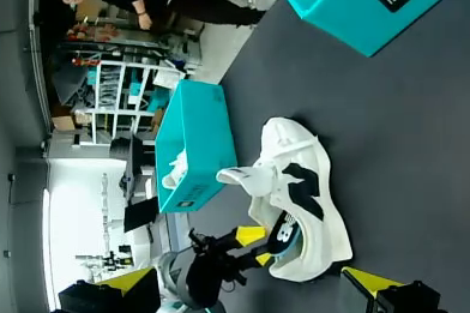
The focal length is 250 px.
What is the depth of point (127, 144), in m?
4.352
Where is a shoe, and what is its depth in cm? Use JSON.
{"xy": [285, 184], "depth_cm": 37.4}
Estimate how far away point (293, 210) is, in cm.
35.0
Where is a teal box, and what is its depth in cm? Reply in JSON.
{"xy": [196, 124], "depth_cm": 64.0}
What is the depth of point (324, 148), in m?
0.410
